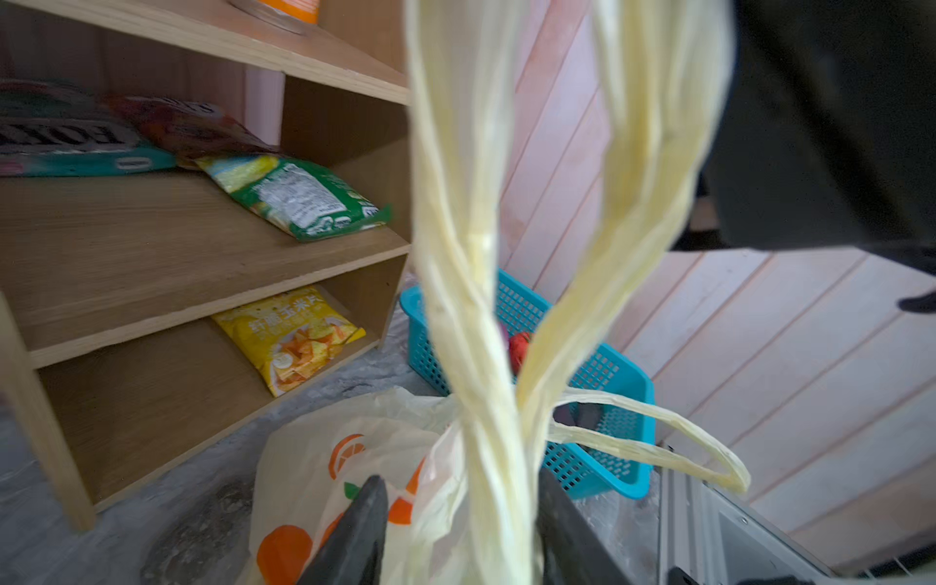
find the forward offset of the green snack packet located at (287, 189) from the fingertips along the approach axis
Approx. 10.3 in.

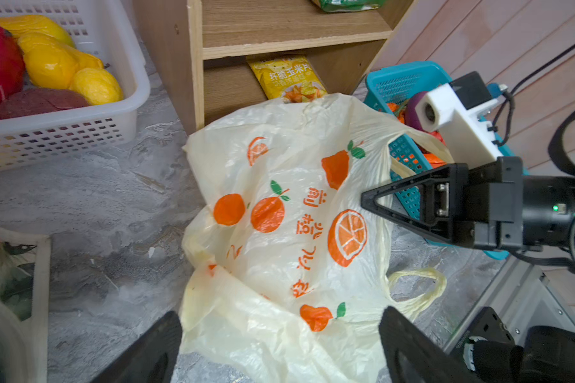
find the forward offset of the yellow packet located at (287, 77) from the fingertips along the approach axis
Approx. 15.8 in.

